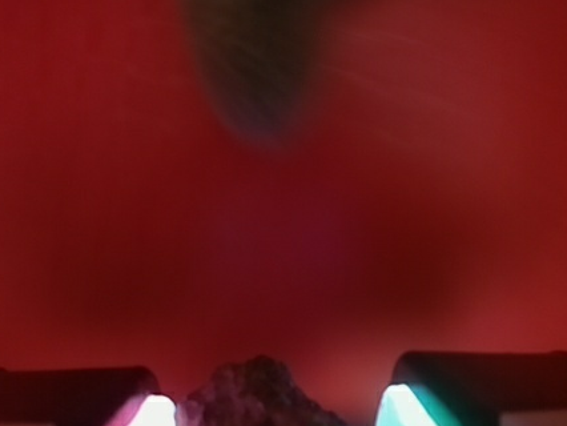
What's the z-distance of the orange tray near [16, 179] from the camera?
A. 17.3 centimeters
B. 9.6 centimeters
B
Quick one: depth of the spot at pixel [320, 264]?
A. 55.5 centimeters
B. 31.8 centimeters
C. 18.2 centimeters
D. 10.4 centimeters
D
I want to know how far the spot at pixel [52, 112] is from the camera.
A. 9.3 centimeters
B. 4.6 centimeters
A
How long would a straight line from the spot at pixel [47, 73] to the orange tray near [16, 179] be?
A. 4.7 centimeters
B. 2.5 centimeters
B
